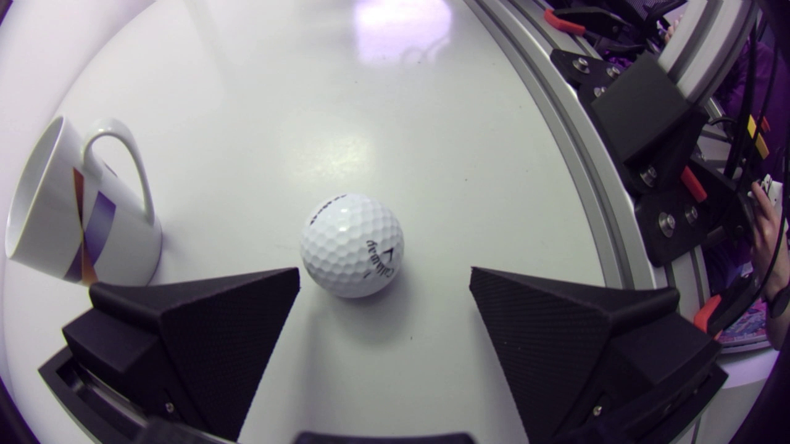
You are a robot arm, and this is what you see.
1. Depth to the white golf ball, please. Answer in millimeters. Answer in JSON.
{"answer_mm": 94}
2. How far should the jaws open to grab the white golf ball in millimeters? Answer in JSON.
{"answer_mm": 38}
